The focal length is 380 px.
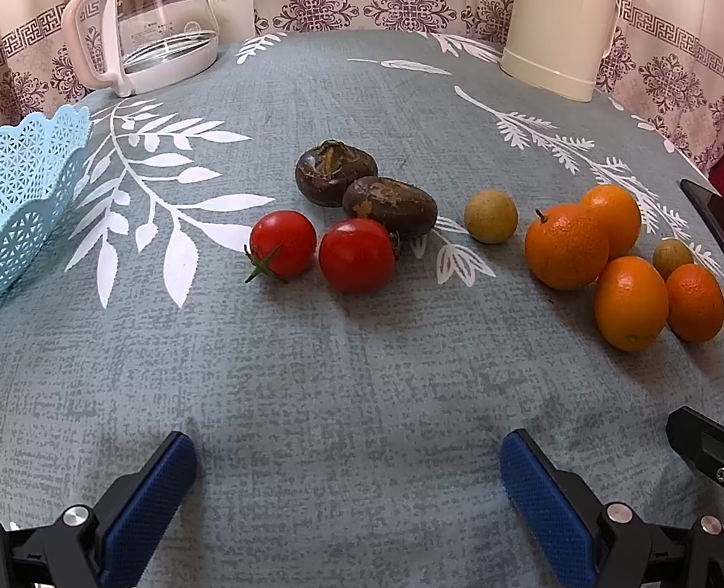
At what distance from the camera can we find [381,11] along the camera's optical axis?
49.4 cm

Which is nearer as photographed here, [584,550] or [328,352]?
[584,550]

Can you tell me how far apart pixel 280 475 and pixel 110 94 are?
516 mm

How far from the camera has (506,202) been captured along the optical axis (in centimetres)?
16.2

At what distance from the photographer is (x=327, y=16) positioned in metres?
0.498

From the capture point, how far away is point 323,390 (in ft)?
0.391

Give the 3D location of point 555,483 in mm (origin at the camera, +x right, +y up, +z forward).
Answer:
(48, -44, 74)

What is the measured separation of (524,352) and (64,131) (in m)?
0.320

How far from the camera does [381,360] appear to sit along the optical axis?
0.128 m

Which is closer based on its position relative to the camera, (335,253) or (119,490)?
(119,490)

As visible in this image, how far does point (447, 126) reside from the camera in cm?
25.1

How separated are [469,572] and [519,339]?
0.286 ft

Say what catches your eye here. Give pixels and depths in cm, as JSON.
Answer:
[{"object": "tablecloth", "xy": [350, 371], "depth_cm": 12.4}]

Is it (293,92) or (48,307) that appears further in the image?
(293,92)

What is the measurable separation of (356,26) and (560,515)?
673 mm

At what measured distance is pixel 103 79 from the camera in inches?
11.96

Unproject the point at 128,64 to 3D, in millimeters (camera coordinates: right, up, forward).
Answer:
(-272, 287, 327)

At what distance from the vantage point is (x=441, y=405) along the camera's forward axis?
116mm
